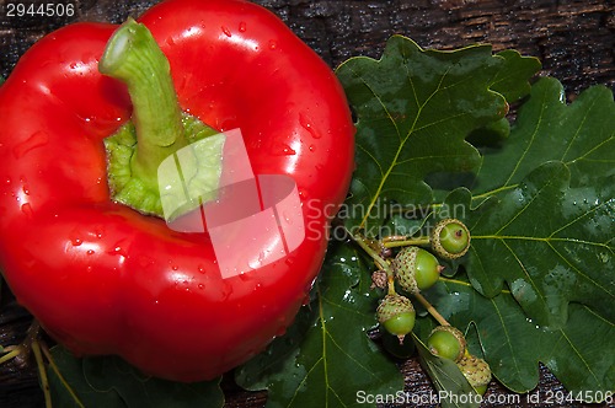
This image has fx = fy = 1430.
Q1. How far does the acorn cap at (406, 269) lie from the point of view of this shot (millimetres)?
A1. 376

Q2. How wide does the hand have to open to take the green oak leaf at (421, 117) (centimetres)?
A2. 4.5

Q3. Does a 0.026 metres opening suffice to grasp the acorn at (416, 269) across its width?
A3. Yes

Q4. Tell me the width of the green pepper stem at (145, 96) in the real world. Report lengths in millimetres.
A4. 11

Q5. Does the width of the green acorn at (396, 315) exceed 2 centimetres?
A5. No

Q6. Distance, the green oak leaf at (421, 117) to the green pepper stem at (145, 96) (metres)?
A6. 0.086

